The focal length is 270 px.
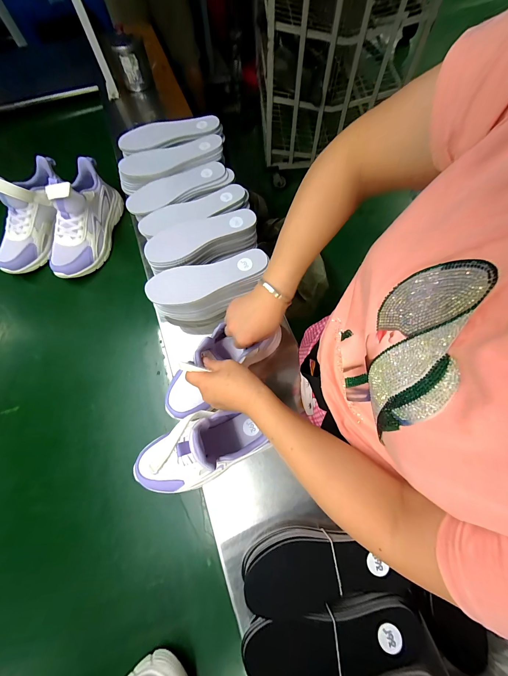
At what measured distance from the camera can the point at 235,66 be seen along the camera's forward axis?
6.629 feet

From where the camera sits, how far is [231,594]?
378mm

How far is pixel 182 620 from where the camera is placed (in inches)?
15.26

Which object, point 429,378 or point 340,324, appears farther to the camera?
point 340,324

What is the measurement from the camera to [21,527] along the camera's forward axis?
43.0cm

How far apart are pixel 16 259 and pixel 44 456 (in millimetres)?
417

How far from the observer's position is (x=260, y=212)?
1042mm

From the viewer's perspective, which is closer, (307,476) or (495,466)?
(495,466)

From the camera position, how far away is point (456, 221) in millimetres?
179

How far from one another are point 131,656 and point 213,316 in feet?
1.697

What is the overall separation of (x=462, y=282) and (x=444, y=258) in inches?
0.83

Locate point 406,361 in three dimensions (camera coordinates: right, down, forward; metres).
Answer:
(0.116, 0.018, 0.204)

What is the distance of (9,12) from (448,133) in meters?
2.453

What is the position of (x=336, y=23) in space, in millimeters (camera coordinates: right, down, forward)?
(327, -1250, 1059)

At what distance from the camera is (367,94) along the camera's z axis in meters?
1.243

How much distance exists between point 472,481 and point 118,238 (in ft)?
2.493

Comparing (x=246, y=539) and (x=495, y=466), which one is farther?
(x=246, y=539)

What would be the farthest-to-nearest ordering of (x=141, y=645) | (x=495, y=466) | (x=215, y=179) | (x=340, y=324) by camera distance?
(x=215, y=179) > (x=141, y=645) > (x=340, y=324) > (x=495, y=466)

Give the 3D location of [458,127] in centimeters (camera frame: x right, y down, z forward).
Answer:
(14.5, -15.0, 19.0)

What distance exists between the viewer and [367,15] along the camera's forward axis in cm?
108.4

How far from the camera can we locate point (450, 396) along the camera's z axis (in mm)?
172

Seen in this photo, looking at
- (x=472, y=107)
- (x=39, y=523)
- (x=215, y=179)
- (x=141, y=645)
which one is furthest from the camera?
(x=215, y=179)

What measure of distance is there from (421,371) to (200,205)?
51.9 cm
